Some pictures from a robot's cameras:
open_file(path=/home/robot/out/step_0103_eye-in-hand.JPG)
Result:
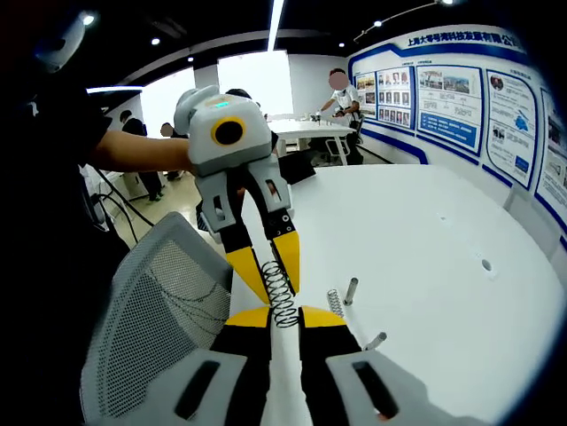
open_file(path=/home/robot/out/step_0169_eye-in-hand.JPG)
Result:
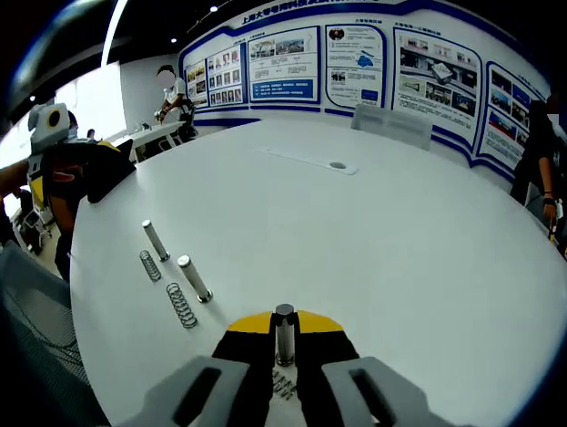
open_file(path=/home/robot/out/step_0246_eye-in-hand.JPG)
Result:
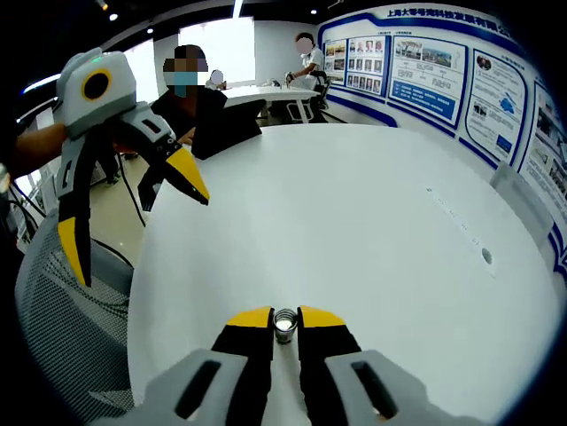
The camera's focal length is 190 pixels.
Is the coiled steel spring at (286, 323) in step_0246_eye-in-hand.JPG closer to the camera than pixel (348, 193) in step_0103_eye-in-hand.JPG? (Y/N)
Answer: Y
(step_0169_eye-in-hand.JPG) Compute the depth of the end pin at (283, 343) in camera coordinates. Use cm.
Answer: 11.2 cm
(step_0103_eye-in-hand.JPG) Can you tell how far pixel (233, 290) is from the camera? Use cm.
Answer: 31.0 cm
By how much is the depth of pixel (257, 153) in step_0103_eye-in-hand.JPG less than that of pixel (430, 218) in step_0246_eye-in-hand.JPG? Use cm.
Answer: 12.9 cm
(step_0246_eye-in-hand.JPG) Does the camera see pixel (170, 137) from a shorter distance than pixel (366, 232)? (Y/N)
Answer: Y
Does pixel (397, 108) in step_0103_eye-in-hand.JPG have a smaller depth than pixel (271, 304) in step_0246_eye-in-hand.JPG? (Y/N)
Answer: N
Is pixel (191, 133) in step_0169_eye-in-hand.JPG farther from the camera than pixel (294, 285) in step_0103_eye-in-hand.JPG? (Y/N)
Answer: Y
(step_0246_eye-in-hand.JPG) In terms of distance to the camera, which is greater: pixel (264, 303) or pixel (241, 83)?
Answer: pixel (241, 83)
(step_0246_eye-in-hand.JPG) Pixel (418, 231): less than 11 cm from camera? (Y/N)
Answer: N
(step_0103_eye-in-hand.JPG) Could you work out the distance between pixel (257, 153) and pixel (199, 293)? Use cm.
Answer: 26.0 cm
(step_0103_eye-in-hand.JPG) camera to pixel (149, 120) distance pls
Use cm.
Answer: 347.2 cm
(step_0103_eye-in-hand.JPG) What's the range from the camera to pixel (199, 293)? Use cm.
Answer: 28.0 cm
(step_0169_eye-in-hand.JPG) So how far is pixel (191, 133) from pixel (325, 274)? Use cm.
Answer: 310.7 cm
